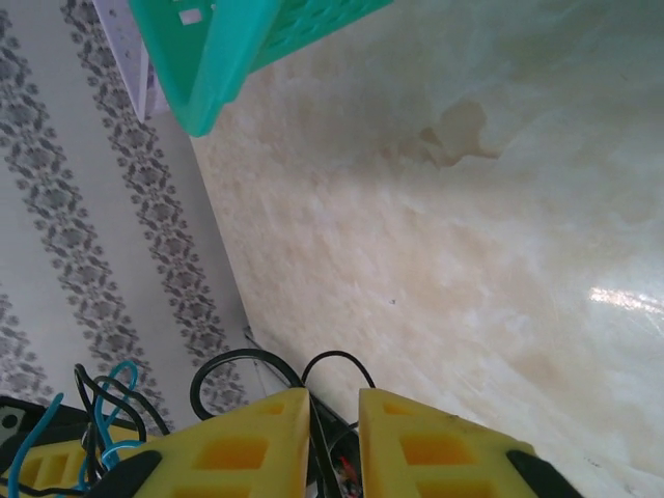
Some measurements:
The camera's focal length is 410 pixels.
extra depth of the surface at [187, 22] over the surface at [392, 408] (centimetres): 8.7
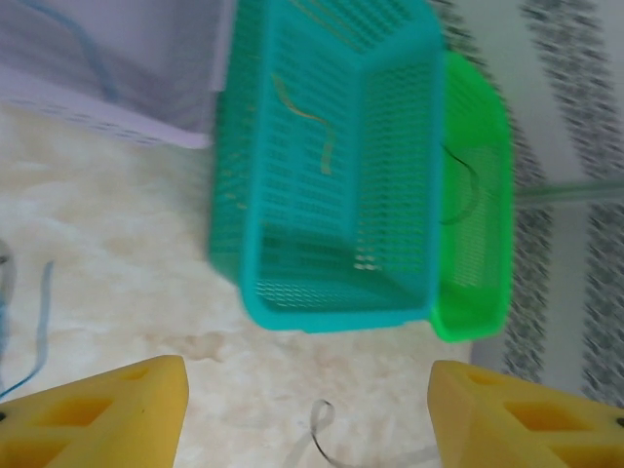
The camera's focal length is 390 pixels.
extra depth of the surface at [599, 38] over the surface at [285, 107] (centimetres): 7.7
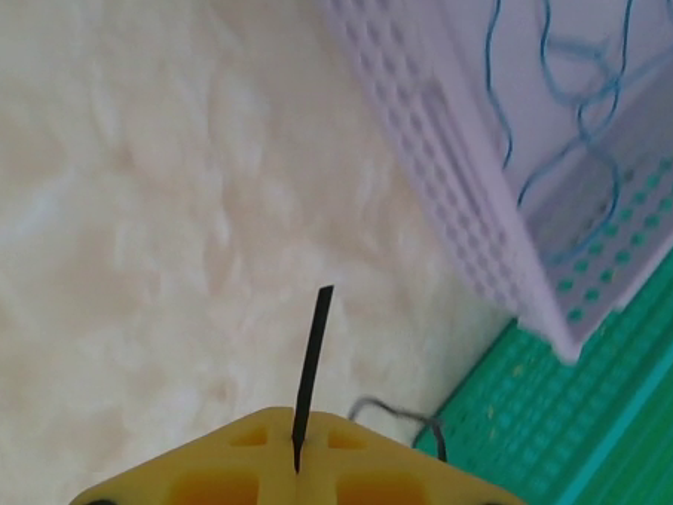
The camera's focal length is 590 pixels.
extra depth of the surface at [563, 27] over the surface at [263, 198] (centimetres): 8.2
